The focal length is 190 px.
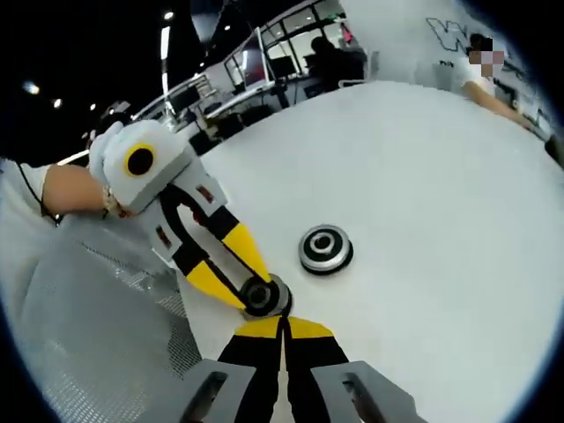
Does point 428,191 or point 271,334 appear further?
point 428,191

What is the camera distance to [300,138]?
34.3 centimetres

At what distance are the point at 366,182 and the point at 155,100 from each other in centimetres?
591.5

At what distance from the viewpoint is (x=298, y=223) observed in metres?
0.194

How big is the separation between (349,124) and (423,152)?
7.01 inches

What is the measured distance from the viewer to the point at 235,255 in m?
0.136

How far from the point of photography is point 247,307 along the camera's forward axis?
0.126m

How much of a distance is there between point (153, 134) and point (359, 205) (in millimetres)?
200

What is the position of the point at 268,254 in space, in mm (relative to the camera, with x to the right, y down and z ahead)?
(-15, 28, 181)

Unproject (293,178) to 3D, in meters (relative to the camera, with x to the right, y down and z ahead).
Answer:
(0.012, -0.065, 0.252)

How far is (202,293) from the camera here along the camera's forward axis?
6.91 inches

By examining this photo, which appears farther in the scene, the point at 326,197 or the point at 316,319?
the point at 326,197

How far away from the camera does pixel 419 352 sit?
3.03 inches

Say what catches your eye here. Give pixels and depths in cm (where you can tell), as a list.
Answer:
- ring (279, 289)
- wheel (263, 297): 13.0 cm

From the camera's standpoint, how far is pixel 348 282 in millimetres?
134

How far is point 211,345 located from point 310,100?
789mm

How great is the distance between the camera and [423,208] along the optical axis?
0.487 ft

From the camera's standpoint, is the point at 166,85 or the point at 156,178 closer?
the point at 156,178
